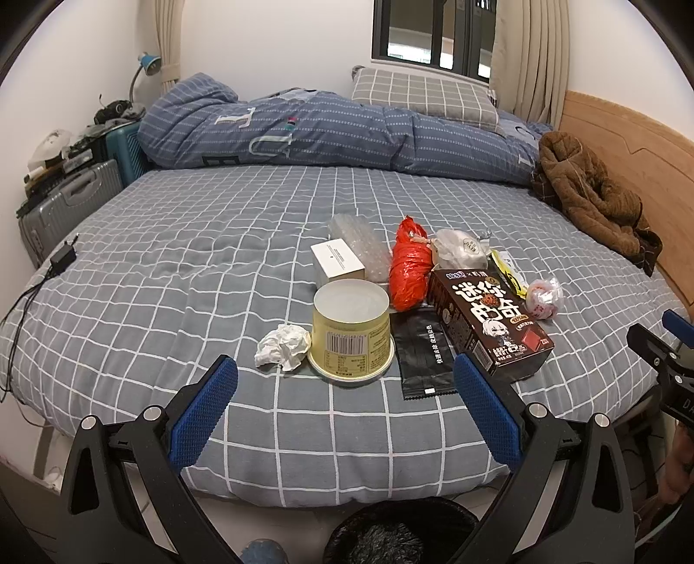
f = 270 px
Please report the distance between the lens and the bed at column 173, row 269. Answer in m. No need to be exact.
=> approximately 0.35 m
Camera distance of the spot at pixel column 311, row 72 (m)? No need to be exact.
=> approximately 0.96 m
The spot at pixel column 455, row 169 is it farther from camera than the spot at pixel column 570, row 316? Write 1 for yes and 0 for no.
=> 1
